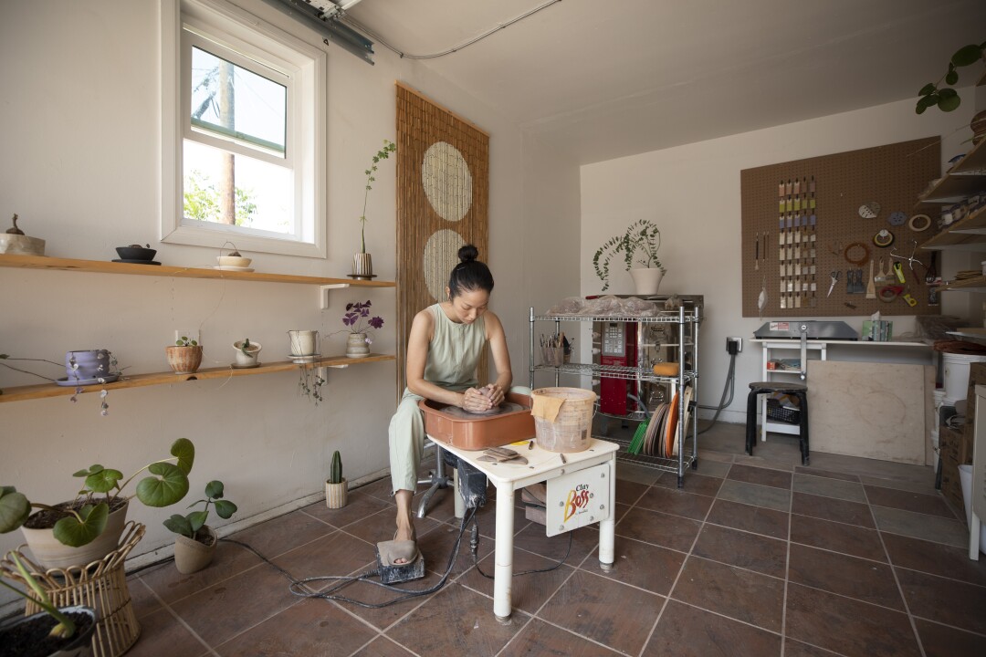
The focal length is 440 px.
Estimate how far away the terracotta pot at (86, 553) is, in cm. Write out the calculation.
Endpoints: (21, 532), (129, 505)
Real size ≈ 31.2 cm
Size in the image = sqrt((129 - 21)^2 + (532 - 505)^2) = 111 px
Depth = focal length * real size / size in the image = 440 * 31.2 / 111 = 123.7 cm
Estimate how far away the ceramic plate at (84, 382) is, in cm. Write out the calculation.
Endpoints: (55, 383), (120, 378)
Real size ≈ 21.8 cm
Size in the image = sqrt((120 - 55)^2 + (383 - 378)^2) = 65 px
Depth = focal length * real size / size in the image = 440 * 21.8 / 65 = 147.6 cm
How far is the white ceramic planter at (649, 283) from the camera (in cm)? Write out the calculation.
Endpoints: (629, 273), (664, 273)
Real size ≈ 29.4 cm
Size in the image = 664 - 629 = 35 px
Depth = focal length * real size / size in the image = 440 * 29.4 / 35 = 369.6 cm
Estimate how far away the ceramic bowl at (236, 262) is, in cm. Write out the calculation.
Endpoints: (217, 260), (251, 262)
Real size ≈ 14.0 cm
Size in the image = sqrt((251 - 217)^2 + (262 - 260)^2) = 34 px
Depth = focal length * real size / size in the image = 440 * 14.0 / 34 = 181.2 cm
